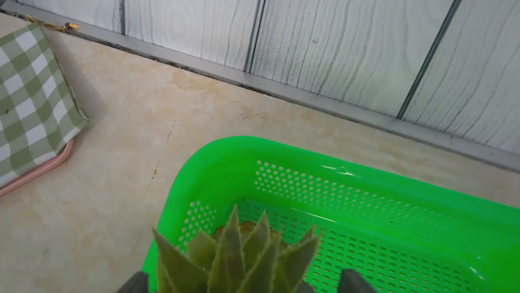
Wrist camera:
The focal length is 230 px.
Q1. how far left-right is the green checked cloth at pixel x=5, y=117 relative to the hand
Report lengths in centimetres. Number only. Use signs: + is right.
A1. -34.7

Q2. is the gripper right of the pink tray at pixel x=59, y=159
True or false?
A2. True

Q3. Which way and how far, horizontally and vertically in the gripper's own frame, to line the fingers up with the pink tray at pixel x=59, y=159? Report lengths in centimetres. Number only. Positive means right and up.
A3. (-24.8, -5.9)

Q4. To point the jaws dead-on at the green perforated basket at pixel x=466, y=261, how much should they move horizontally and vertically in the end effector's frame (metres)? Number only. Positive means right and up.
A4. (0.241, -0.128)

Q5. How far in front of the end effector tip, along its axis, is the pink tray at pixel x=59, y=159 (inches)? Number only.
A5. 7.6

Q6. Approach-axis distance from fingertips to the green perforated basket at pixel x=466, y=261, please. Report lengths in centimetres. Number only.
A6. 10.9

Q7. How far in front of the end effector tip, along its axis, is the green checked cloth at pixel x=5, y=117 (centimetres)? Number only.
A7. 24.1

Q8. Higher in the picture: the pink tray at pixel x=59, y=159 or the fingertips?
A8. The pink tray at pixel x=59, y=159

